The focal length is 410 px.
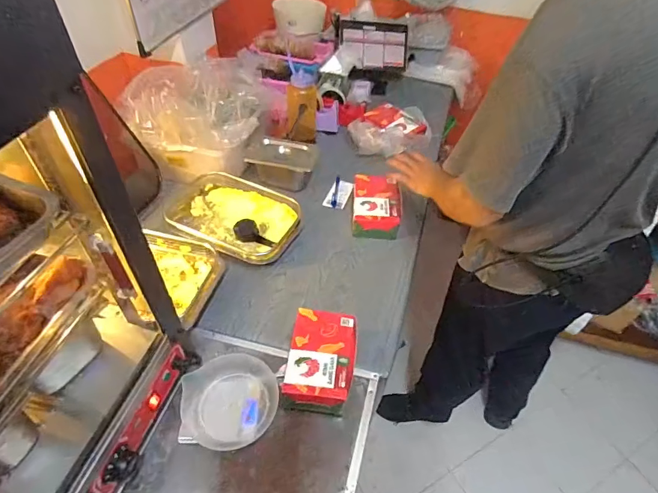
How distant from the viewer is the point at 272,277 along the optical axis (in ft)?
3.09

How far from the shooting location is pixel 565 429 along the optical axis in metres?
1.45

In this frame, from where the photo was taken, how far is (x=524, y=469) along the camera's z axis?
139.3 centimetres

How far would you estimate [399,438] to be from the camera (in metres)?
1.48

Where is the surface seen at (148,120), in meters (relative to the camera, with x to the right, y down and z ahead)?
(-0.447, -0.313, 1.070)

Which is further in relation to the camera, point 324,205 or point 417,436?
point 417,436

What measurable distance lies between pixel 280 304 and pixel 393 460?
0.92 m

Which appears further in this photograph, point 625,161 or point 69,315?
point 625,161

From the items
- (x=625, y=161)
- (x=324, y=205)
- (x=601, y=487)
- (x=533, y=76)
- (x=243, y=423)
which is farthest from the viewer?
(x=601, y=487)

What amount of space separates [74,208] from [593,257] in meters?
0.83

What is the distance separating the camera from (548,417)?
1.47 meters

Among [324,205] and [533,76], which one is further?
[324,205]

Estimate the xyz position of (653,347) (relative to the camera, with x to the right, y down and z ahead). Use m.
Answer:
(1.278, 0.401, 1.543)

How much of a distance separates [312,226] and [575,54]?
2.177 feet

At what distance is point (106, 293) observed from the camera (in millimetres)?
612

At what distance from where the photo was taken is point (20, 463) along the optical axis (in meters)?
0.56

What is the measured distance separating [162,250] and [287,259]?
0.27m

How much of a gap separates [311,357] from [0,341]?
42.8 centimetres

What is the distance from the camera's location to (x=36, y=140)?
462 mm

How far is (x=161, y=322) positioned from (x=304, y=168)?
1.838 feet

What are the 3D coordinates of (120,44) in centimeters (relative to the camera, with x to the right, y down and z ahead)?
(-72.9, -70.7, 152.5)

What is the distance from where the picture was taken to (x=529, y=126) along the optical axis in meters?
0.57

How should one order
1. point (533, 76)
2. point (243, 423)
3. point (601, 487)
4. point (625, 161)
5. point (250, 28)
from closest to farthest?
point (533, 76) < point (625, 161) < point (243, 423) < point (601, 487) < point (250, 28)
